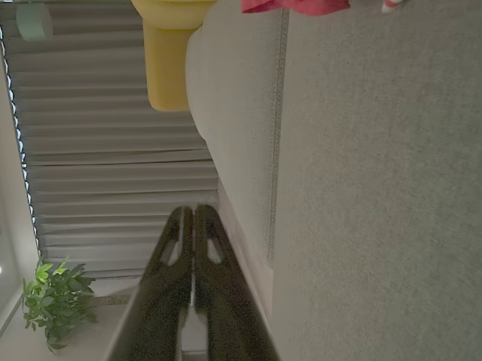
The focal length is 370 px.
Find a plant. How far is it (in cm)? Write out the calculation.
Location: (57, 294)
Edge pixels: (26, 326), (84, 277)
Size in pixels = sqrt((84 - 26)^2 + (326 - 277)^2) = 76 px
Actual size: about 69.6 cm
Depth = focal length * actual size / size in pixels = 370 * 69.6 / 76 = 338.8 cm
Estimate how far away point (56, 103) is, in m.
3.604
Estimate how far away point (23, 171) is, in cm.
380.3
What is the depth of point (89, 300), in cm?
361.6
